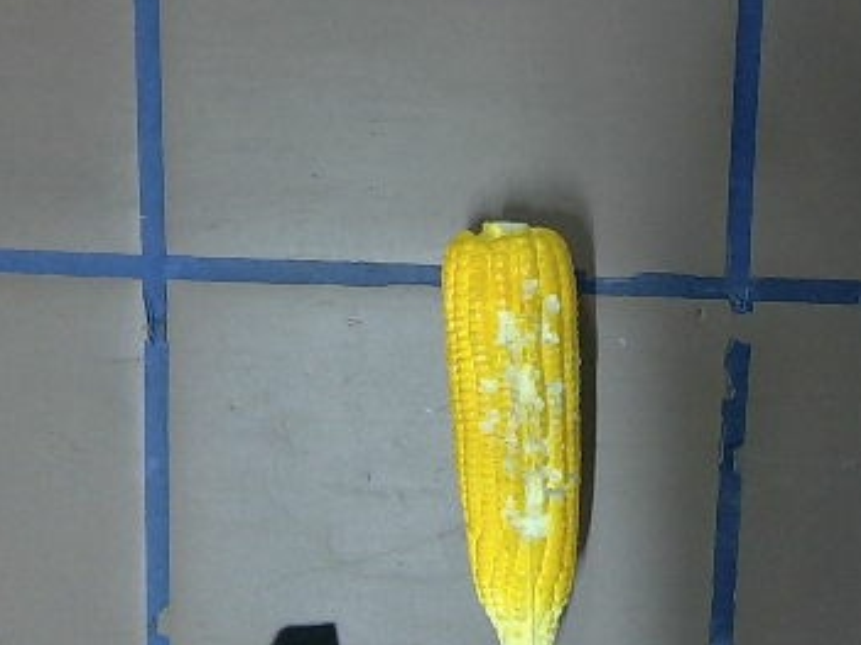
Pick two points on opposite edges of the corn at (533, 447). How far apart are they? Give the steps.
True size ≈ 4.6 cm
Opposite edges: (457, 453), (579, 445)
Size in the image = √((579 - 457)² + (453 - 445)²) = 122 px
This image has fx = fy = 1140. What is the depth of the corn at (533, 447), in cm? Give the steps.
Depth = focal length · true size / size in the image = 1140 · 4.6 / 122 = 43.0 cm
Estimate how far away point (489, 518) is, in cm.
42.9
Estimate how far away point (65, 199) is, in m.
0.457
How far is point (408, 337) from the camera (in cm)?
46.5
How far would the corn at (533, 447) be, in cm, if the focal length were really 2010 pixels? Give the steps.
Depth = focal length · true size / size in the image = 2010 · 4.6 / 122 = 75.8 cm
